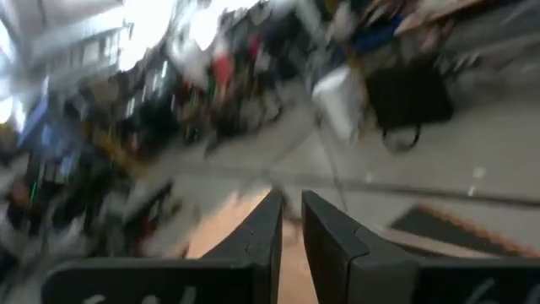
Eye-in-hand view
Question: What depth would a depth sensor at the camera report for the point at (76, 45)?
Answer: about 3.98 meters

Question: what's the real distance the point at (244, 64) to the point at (327, 38)
Answer: about 1.42 meters

Question: Need the camera-distance difference: the point at (244, 64) minus the point at (313, 165).
Answer: about 1.35 meters

Question: Is the point at (123, 31) or is the point at (522, 67) the farther one from the camera?
Answer: the point at (123, 31)

Question: Is the point at (327, 38) nearer than 2 meters to the camera or not? Return a boolean.
Answer: false

Question: Compute the depth of the point at (424, 130) in camera coordinates.
Answer: about 2.49 meters

Question: Please estimate how far the point at (123, 31) lies from the point at (522, 67).
Answer: about 4.90 meters

